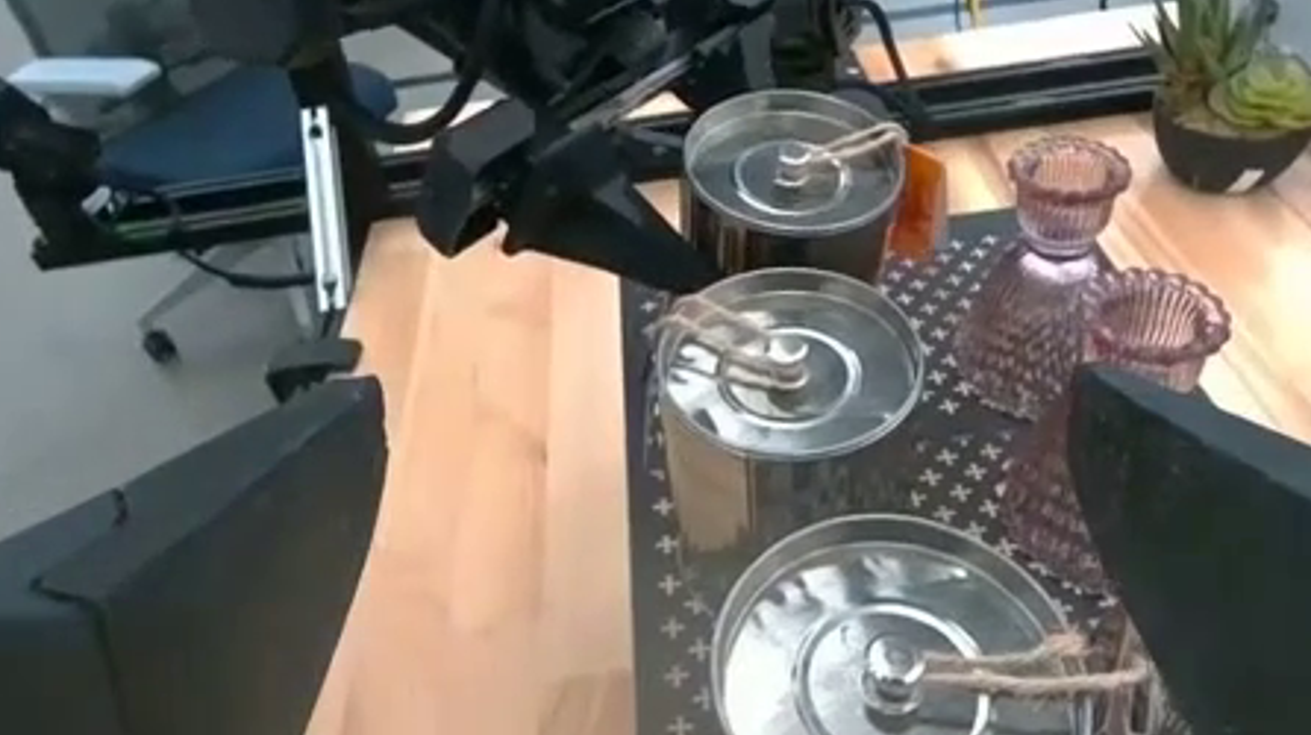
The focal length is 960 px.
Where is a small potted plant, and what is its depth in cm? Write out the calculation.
Pixel: (1244, 104)
Opposite edges: (1156, 25), (1284, 171)
Size in pixels = sqrt((1284 - 1156)^2 + (171 - 25)^2) = 194 px
True size ≈ 13.1 cm
Distance = focal length * true size / size in pixels = 960 * 13.1 / 194 = 64.8 cm
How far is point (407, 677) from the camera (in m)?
0.453
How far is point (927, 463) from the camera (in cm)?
34.5
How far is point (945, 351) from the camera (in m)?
0.390
